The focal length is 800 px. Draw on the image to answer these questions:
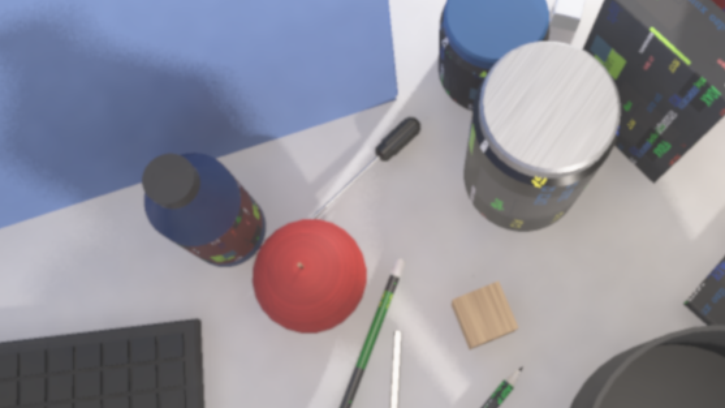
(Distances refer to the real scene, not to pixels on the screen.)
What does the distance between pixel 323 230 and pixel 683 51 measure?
0.251 metres

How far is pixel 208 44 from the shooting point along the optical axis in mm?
449

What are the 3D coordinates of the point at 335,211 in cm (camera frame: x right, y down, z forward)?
(-2.0, 0.6, 60.0)

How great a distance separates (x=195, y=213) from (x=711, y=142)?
381 millimetres

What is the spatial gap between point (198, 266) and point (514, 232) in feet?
0.765

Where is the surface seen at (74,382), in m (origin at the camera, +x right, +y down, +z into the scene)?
(-0.197, 0.122, 0.572)

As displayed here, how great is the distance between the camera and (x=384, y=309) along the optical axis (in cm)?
57.3

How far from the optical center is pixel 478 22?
0.522 m

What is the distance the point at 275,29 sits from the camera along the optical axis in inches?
17.89

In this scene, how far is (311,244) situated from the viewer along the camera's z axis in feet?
1.720

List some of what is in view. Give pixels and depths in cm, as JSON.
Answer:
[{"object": "jar", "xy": [539, 134], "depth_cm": 44.2}, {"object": "box", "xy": [670, 63], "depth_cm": 44.6}, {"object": "screwdriver", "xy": [384, 151], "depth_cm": 59.2}]

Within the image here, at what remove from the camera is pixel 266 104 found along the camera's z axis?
0.550 meters

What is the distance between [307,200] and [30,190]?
19.0 cm

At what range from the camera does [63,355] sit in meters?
0.574

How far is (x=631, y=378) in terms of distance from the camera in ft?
1.806
